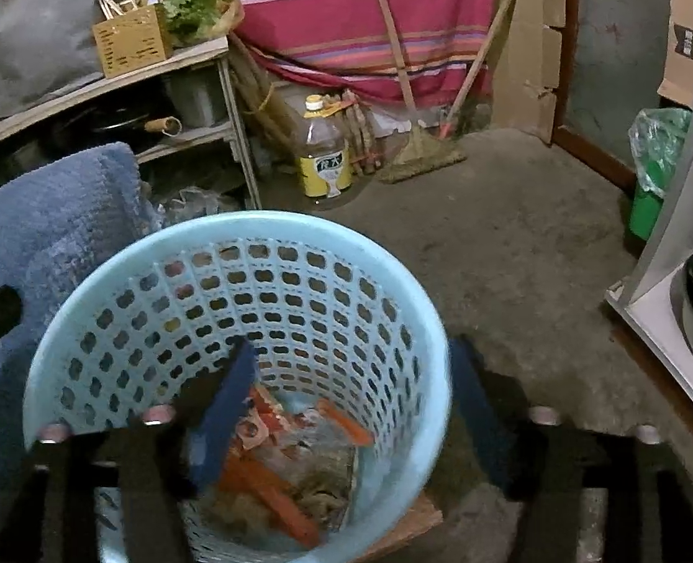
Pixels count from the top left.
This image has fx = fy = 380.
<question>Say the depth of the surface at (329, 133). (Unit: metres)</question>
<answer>Roughly 0.989 m.</answer>
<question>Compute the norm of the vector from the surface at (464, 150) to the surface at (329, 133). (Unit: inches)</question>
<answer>Roughly 22.9 in.</answer>
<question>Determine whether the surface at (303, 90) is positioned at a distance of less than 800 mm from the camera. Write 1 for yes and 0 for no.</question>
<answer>0</answer>
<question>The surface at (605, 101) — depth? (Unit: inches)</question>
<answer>Roughly 38.8 in.</answer>
